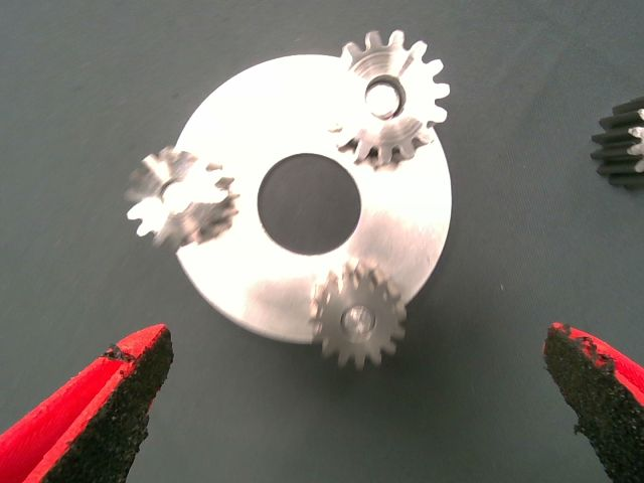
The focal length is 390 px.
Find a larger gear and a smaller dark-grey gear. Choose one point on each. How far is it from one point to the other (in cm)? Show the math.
Larger gear: at (392, 97), depth ≈ 15.5 cm
Smaller dark-grey gear: at (624, 141), depth ≈ 17.1 cm
Gap across the image ≈ 10.7 cm
Depth gap = 17.1 - 15.5 = 1.6 cm
Total distance = √(gap across the image² + depth gap²) = √(10.7² + 1.6²) = 10.8 cm
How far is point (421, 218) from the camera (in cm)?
18.9
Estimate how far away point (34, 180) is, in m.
0.19
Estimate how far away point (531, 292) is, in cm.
19.9
